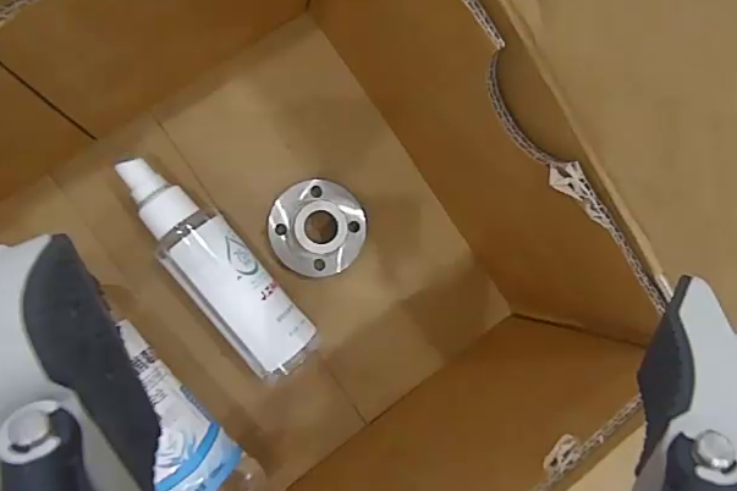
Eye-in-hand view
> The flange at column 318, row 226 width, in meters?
About 0.056 m across.
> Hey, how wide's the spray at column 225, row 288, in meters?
It measures about 0.038 m.
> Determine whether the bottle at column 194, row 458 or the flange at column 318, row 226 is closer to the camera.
The bottle, I think.
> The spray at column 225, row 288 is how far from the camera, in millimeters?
It's roughly 298 mm from the lens.
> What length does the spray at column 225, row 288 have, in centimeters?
About 13.6 cm.
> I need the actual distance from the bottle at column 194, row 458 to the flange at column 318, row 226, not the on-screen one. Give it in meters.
I'd say 0.138 m.
